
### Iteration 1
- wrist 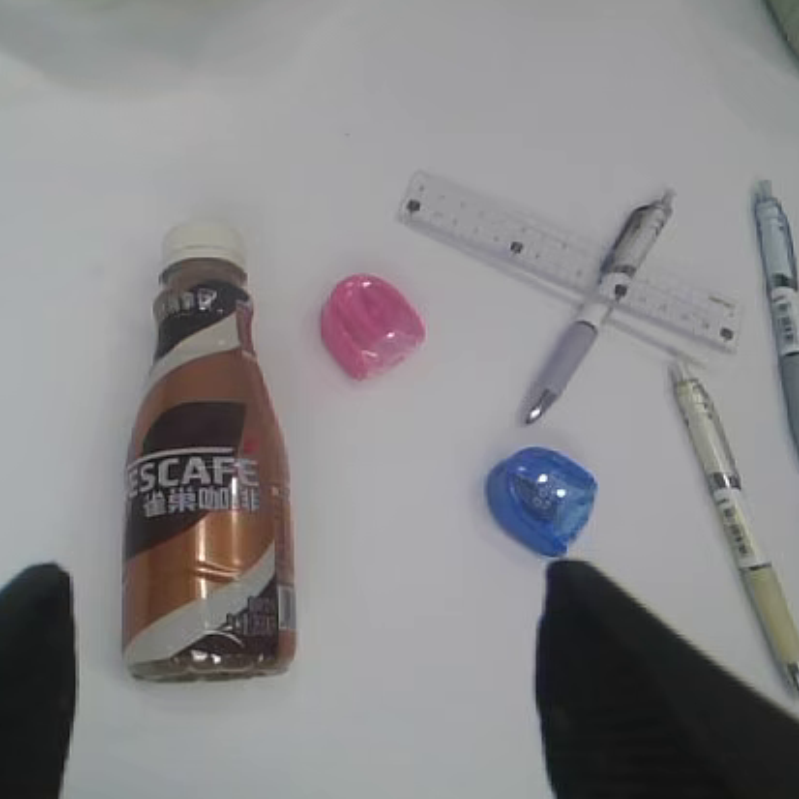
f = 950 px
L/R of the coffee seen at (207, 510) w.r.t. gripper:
left

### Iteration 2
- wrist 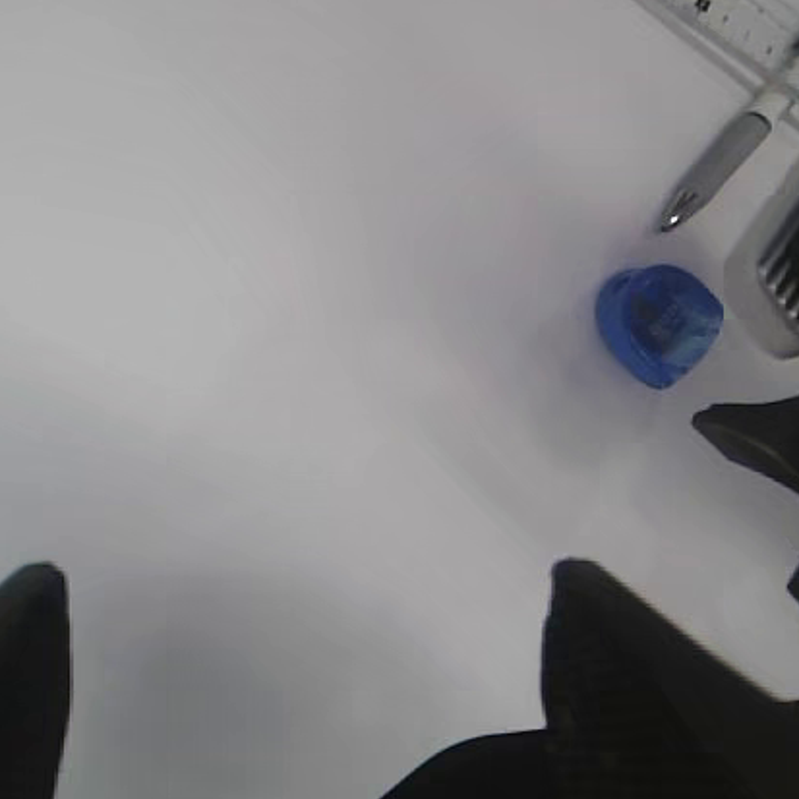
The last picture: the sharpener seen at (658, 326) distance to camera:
320 millimetres
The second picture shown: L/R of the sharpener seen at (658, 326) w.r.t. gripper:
right
